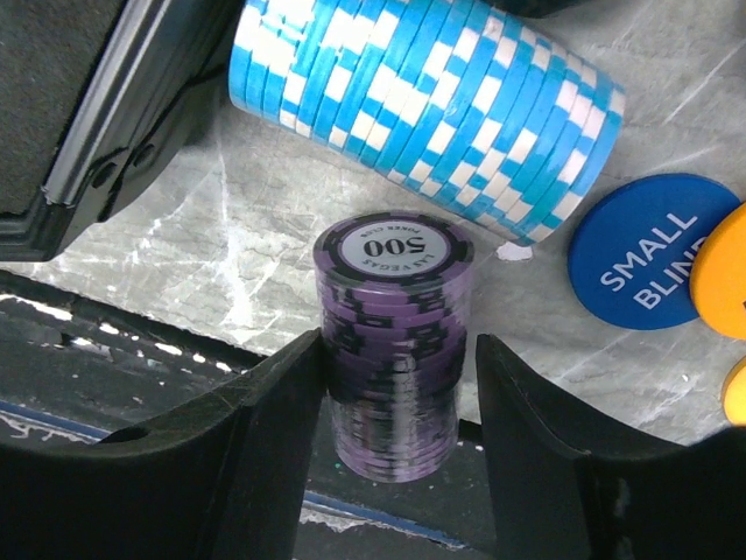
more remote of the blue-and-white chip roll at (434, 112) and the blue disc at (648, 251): blue disc
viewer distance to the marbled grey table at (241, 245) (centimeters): 15
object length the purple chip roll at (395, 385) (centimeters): 7
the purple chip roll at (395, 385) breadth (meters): 0.03
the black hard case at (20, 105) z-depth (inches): 3
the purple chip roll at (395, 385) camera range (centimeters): 12
